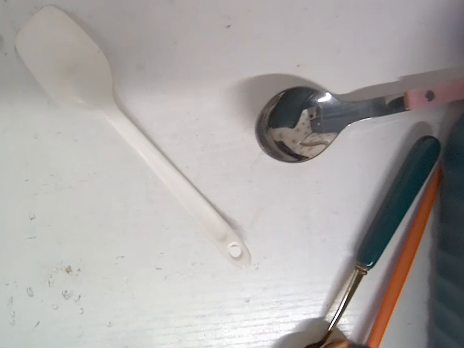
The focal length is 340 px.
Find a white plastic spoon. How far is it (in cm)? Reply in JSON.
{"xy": [115, 115], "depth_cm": 20.5}
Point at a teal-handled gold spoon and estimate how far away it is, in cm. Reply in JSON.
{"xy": [390, 206], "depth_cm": 21.0}
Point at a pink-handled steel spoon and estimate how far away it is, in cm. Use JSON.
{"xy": [301, 121], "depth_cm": 18.5}
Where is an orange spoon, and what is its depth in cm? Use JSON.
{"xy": [406, 262], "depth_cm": 21.8}
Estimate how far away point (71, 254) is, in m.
0.212
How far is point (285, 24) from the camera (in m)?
0.204
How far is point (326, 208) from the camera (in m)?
0.216
